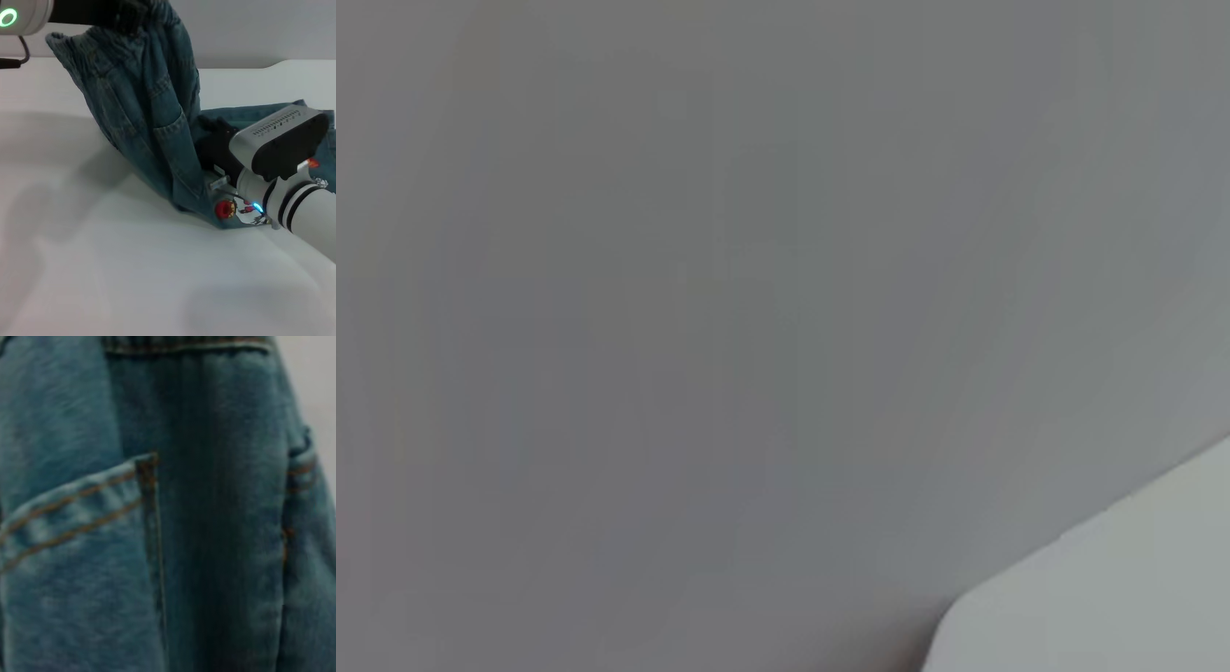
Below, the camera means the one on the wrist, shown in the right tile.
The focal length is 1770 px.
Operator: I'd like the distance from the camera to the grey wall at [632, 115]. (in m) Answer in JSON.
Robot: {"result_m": 0.414}
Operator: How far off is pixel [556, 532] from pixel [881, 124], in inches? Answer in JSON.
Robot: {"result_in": 5.5}
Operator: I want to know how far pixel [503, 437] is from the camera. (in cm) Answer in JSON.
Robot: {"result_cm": 44.6}
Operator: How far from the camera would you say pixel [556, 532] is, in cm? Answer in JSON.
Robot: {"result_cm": 47.8}
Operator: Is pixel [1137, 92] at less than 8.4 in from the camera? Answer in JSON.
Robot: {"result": false}
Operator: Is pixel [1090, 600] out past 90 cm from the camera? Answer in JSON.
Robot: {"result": false}
